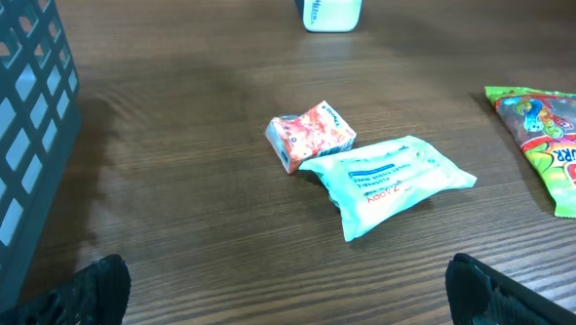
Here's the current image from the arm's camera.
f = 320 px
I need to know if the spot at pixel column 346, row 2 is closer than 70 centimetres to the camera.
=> Yes
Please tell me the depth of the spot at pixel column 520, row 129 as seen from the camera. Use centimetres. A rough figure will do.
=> 34
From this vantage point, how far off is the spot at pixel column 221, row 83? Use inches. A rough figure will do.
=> 15
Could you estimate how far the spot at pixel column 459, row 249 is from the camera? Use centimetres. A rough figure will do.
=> 26
